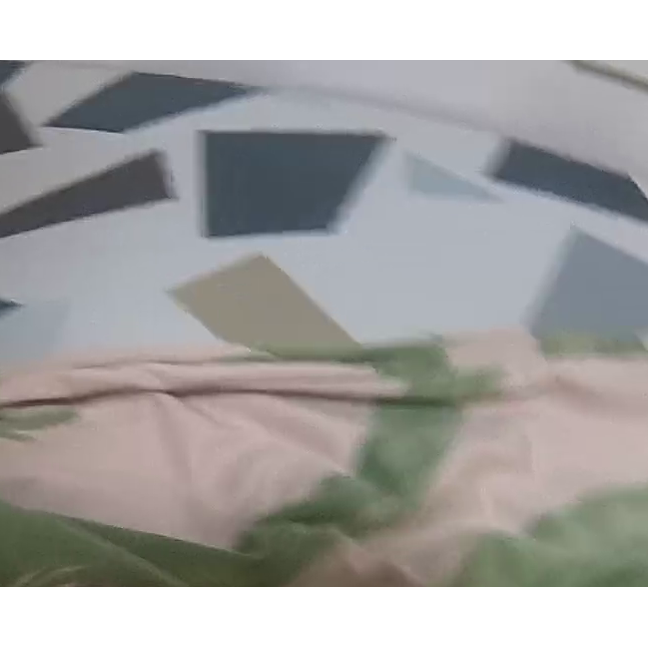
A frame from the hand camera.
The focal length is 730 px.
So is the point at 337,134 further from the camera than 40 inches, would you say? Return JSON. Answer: {"estimate": false}
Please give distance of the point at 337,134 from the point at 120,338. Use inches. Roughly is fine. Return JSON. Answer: {"estimate_in": 9}
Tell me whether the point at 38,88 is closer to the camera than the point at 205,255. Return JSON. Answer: {"estimate": false}
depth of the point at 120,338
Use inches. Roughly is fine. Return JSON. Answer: {"estimate_in": 11}
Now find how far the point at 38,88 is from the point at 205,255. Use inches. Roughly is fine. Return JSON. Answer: {"estimate_in": 11}
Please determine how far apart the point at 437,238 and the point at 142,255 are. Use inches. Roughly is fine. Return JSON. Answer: {"estimate_in": 5}
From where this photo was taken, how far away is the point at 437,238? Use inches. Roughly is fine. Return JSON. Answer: {"estimate_in": 14}
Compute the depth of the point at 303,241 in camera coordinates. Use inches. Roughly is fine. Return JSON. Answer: {"estimate_in": 14}
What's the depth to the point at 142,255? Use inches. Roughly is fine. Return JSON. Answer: {"estimate_in": 13}
